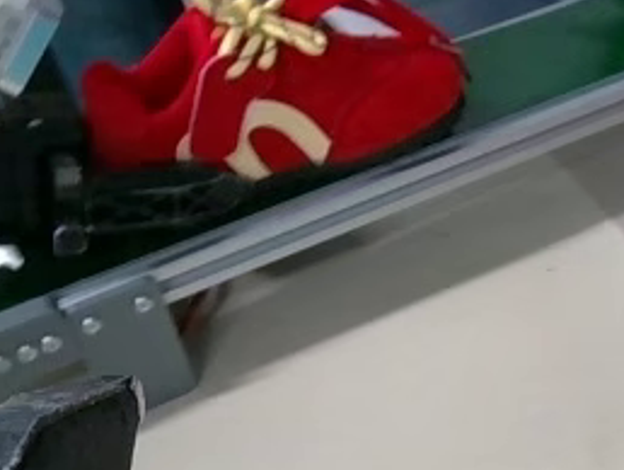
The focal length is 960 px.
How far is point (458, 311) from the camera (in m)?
0.42
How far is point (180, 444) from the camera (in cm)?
38.8
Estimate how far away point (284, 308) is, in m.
0.44
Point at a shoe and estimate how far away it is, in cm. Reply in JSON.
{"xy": [257, 93], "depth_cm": 42.1}
